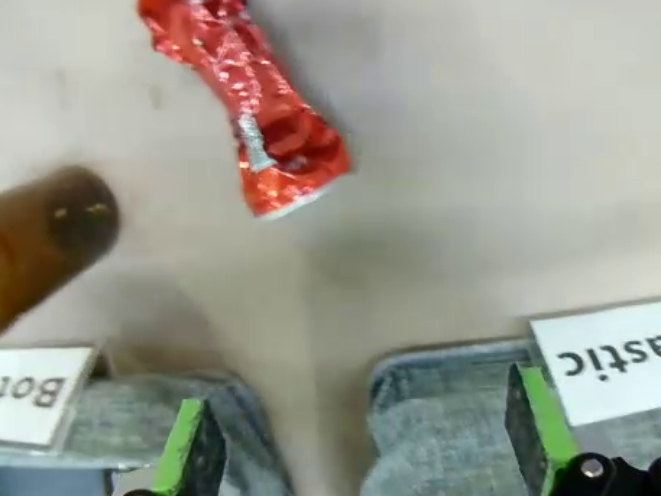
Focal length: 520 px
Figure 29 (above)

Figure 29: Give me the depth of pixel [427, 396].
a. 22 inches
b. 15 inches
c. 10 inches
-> c.
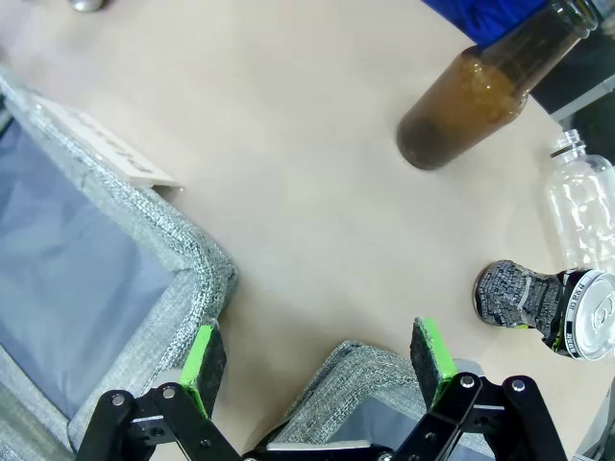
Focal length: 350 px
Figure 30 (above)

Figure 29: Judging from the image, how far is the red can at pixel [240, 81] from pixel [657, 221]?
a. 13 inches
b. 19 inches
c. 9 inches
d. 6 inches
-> c.
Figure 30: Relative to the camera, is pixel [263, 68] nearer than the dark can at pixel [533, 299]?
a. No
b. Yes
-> a.
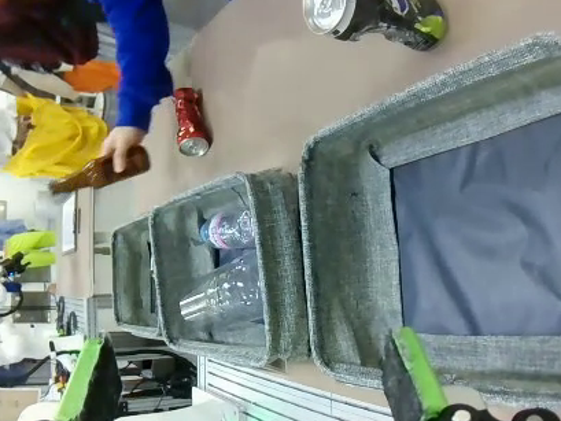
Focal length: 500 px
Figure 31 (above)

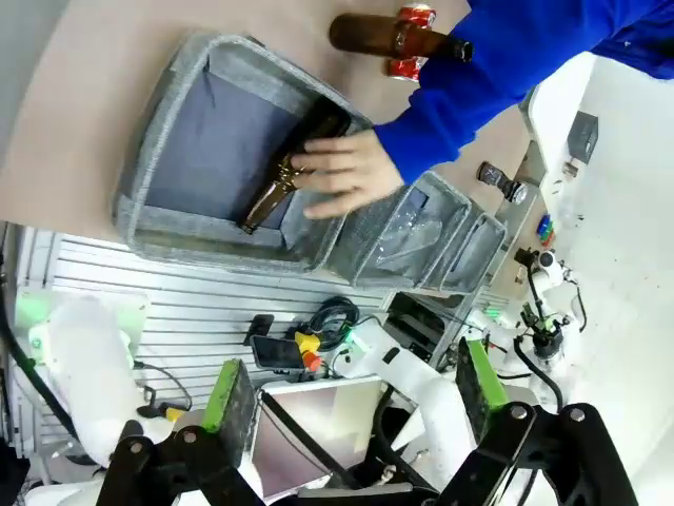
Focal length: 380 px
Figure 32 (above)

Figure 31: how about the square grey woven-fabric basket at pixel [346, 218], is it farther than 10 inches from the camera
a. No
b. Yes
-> b.
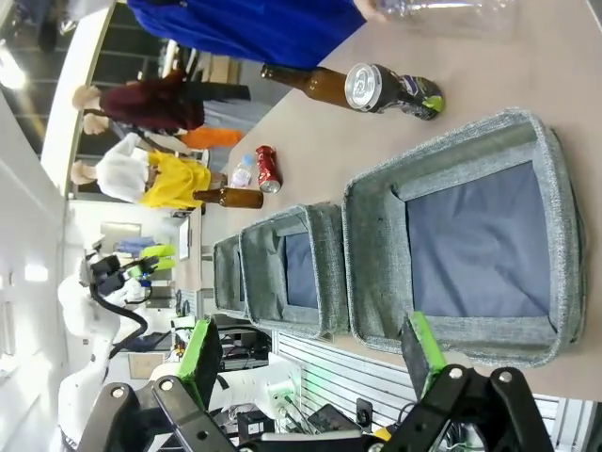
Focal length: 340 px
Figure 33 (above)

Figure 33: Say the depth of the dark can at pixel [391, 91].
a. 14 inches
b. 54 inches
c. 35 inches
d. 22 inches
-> a.
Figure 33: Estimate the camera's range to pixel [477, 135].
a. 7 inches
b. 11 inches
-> b.
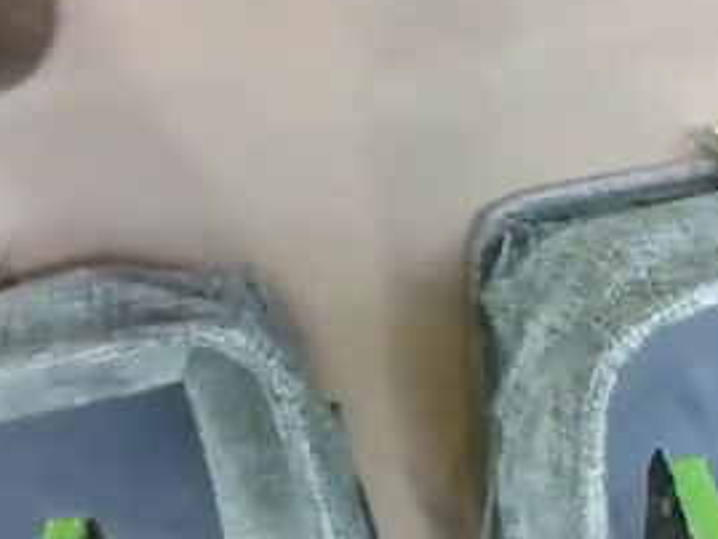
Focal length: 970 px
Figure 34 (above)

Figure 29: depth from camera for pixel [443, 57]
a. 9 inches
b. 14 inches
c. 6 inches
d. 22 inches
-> a.
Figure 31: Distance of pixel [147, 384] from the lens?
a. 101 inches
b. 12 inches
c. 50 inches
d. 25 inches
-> a.
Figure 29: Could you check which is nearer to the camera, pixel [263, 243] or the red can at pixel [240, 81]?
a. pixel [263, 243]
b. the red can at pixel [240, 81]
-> b.
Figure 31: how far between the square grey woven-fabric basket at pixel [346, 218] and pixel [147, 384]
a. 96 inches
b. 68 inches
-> a.
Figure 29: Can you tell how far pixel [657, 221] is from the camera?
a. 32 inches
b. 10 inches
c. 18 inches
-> b.
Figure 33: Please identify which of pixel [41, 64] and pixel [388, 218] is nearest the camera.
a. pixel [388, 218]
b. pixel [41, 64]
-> a.
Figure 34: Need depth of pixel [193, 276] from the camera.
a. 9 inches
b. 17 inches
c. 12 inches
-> c.
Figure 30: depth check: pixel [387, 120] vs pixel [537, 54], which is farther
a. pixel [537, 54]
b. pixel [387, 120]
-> b.
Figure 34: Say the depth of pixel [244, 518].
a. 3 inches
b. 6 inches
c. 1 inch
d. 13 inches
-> d.
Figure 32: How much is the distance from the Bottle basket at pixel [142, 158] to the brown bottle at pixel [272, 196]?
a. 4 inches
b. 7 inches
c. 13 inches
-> b.
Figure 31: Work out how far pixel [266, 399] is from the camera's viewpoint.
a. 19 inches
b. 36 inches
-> b.
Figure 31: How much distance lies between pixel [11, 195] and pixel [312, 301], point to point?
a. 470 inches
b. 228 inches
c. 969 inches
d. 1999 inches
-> b.
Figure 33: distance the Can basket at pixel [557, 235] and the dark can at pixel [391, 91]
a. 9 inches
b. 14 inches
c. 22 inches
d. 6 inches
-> a.
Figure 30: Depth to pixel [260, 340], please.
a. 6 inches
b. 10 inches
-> b.
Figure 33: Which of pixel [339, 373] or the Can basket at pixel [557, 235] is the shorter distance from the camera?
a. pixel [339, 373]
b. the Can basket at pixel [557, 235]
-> b.
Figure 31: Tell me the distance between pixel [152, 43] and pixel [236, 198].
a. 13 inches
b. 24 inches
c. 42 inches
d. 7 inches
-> a.
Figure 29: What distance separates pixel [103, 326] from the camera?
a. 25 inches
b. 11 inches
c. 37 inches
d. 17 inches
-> b.
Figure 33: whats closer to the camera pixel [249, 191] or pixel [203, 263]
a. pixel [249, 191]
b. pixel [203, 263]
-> a.
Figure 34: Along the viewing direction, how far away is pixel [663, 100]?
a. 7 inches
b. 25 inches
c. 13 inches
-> c.
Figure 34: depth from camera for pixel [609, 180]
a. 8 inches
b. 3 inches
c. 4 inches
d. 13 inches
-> d.
